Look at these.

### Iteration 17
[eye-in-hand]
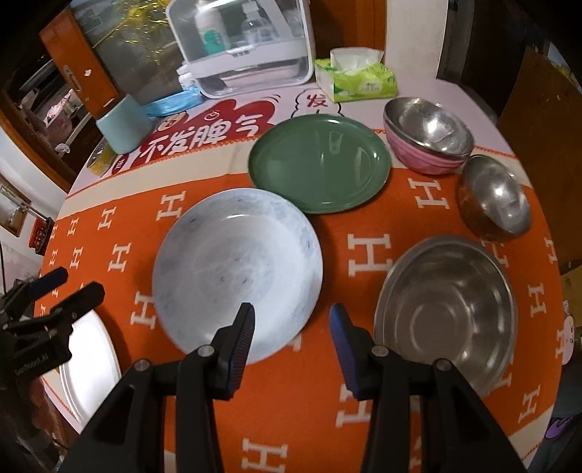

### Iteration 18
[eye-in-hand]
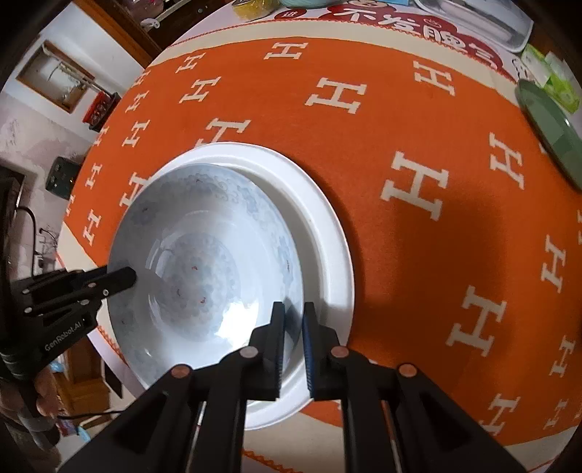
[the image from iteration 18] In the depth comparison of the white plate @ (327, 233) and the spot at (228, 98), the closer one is the white plate @ (327, 233).

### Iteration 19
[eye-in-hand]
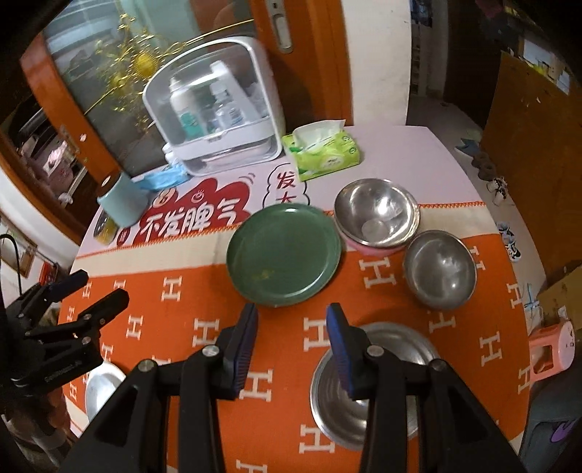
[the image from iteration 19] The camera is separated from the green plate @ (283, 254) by 0.347 metres.

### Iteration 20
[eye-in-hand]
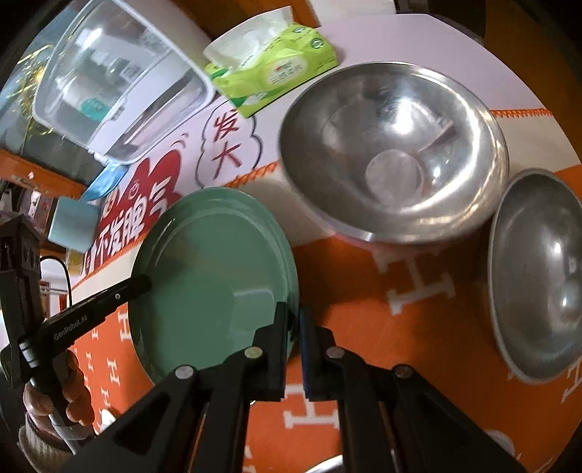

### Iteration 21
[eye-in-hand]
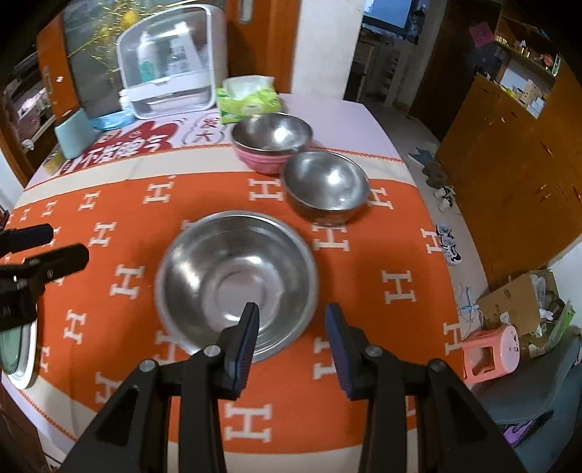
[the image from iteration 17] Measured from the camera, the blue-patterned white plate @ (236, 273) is 0.224 metres away.
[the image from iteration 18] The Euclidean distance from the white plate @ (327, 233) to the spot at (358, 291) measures 0.044 metres.
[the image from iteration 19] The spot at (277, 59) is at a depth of 0.371 metres.
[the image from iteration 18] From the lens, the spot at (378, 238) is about 0.140 metres away.
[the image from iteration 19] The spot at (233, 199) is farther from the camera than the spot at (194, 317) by 0.116 metres.
